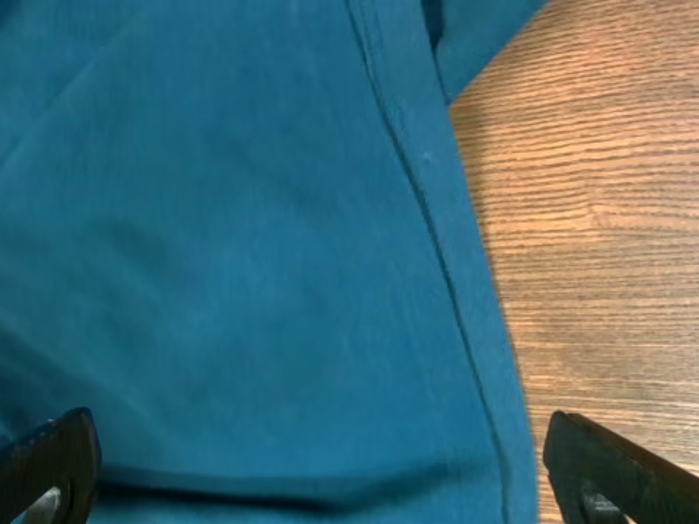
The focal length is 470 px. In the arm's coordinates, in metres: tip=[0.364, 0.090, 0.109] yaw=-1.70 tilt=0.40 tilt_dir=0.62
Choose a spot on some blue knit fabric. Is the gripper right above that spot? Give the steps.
Blue knit fabric: at (176, 246)
Spot straight below the gripper: (408, 304)
Offset right in the picture: about -0.116 m
Offset up in the picture: about 0.021 m
Picture right, in the arm's axes = (cos(yaw), sin(yaw)) = (cos(-1.70), sin(-1.70)) = (-0.129, -0.992)
Picture up, in the arm's axes = (-sin(yaw), cos(yaw)) = (0.992, -0.129)
Move = offset right * picture right + offset up * picture up = -0.116 * (-0.129, -0.992) + 0.021 * (0.992, -0.129) = (0.036, 0.112) m
New position = tip + move = (0.364, 0.090) + (0.036, 0.112) = (0.400, 0.202) m
Distance to move = sqrt(0.036^2 + 0.112^2) = 0.118 m
Lined up (within 0.02 m)? 0.118 >= 0.02, so no
